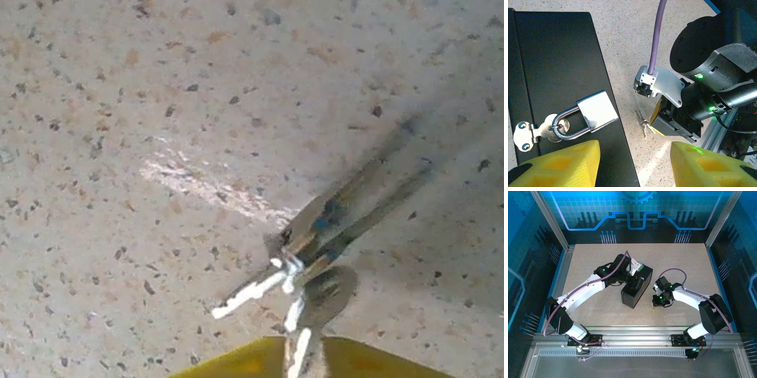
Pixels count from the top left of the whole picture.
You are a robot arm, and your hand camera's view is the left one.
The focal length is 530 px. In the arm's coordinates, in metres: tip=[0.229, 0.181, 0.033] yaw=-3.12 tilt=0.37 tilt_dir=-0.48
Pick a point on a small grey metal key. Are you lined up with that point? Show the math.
Small grey metal key: pixel (322, 225)
Where the gripper would land: (339, 299)
Gap right in the image ≈ -0.004 m
Gap up in the image ≈ 0.016 m
Image right, in the arm's axes = (cos(yaw), sin(yaw)) = (cos(-3.12), sin(-3.12)) = (-1.000, -0.022)
Image up, in the arm's axes = (-sin(yaw), cos(yaw)) = (0.022, -1.000)
Move = gap right × image right + gap up × image up = -0.004 × (-1.000, -0.022) + 0.016 × (0.022, -1.000) = (0.004, -0.016) m
New position = tip + move = (0.229, 0.181) + (0.004, -0.016) = (0.233, 0.165) m
Distance to move = √(0.004² + (-0.016)²) = 0.016 m
Lined up (within 0.02 m)? 0.016 < 0.02, so yes
